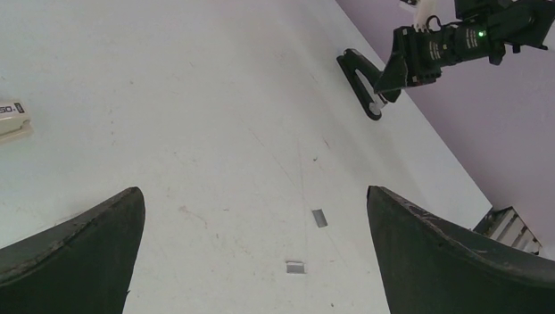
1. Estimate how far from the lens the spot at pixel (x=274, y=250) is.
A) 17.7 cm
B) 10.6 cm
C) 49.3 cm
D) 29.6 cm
C) 49.3 cm
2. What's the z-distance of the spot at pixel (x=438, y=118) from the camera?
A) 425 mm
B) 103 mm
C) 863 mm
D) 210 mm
C) 863 mm
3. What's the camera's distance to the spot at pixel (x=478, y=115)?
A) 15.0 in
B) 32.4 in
B) 32.4 in
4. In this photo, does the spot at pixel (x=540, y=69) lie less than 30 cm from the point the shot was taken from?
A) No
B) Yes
A) No
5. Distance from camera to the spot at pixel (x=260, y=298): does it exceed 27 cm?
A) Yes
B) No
A) Yes
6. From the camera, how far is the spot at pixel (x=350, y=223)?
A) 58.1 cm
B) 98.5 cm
A) 58.1 cm
